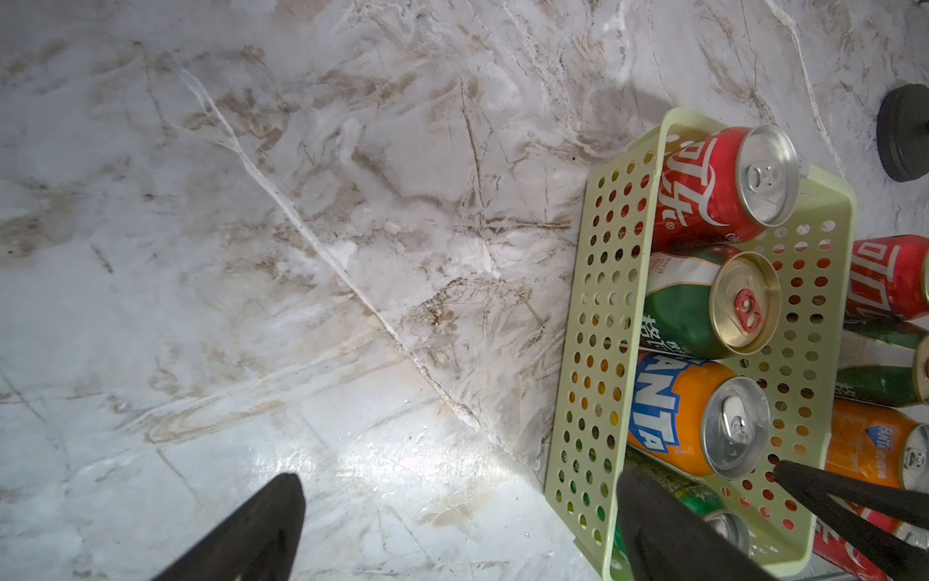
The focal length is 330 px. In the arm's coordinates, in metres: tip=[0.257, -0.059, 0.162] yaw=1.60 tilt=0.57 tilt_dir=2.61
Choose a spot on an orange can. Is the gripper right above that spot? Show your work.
Orange can: pixel (701, 414)
Going straight down, the gripper lands at: (393, 378)
Offset right in the picture ≈ 0.148 m
Offset up in the picture ≈ -0.006 m
Picture right, in the arm's axes = (cos(yaw), sin(yaw)) = (cos(1.60), sin(1.60)) = (-0.029, 1.000)
Picture up, in the arm's axes = (-sin(yaw), cos(yaw)) = (-1.000, -0.029)
Move = offset right · picture right + offset up · picture up = 0.148 · (-0.029, 1.000) + (-0.006) · (-1.000, -0.029) = (0.002, 0.148) m
Target = tip + move = (0.257, -0.059) + (0.002, 0.148) = (0.259, 0.089) m
Length of the move = √(0.002² + 0.148²) = 0.148 m
Lined up (within 0.02 m)? 0.148 ≥ 0.02, so no
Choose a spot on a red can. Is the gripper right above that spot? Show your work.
Red can: pixel (730, 178)
Going straight down, the gripper lands at: (393, 378)
Offset right in the picture ≈ 0.167 m
Offset up in the picture ≈ 0.113 m
Picture right, in the arm's axes = (cos(yaw), sin(yaw)) = (cos(1.60), sin(1.60)) = (-0.029, 1.000)
Picture up, in the arm's axes = (-sin(yaw), cos(yaw)) = (-1.000, -0.029)
Move = offset right · picture right + offset up · picture up = 0.167 · (-0.029, 1.000) + 0.113 · (-1.000, -0.029) = (-0.118, 0.164) m
Target = tip + move = (0.257, -0.059) + (-0.118, 0.164) = (0.139, 0.105) m
Length of the move = √((-0.118)² + 0.164²) = 0.202 m
Lined up (within 0.02 m)? 0.202 ≥ 0.02, so no
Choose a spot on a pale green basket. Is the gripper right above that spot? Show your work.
Pale green basket: pixel (808, 247)
Going straight down, the gripper lands at: (393, 378)
Offset right in the picture ≈ 0.341 m
Offset up in the picture ≈ 0.094 m
Picture right, in the arm's axes = (cos(yaw), sin(yaw)) = (cos(1.60), sin(1.60)) = (-0.029, 1.000)
Picture up, in the arm's axes = (-sin(yaw), cos(yaw)) = (-1.000, -0.029)
Move = offset right · picture right + offset up · picture up = 0.341 · (-0.029, 1.000) + 0.094 · (-1.000, -0.029) = (-0.104, 0.338) m
Target = tip + move = (0.257, -0.059) + (-0.104, 0.338) = (0.153, 0.279) m
Length of the move = √((-0.104)² + 0.338²) = 0.354 m
Lined up (within 0.02 m)? 0.354 ≥ 0.02, so no
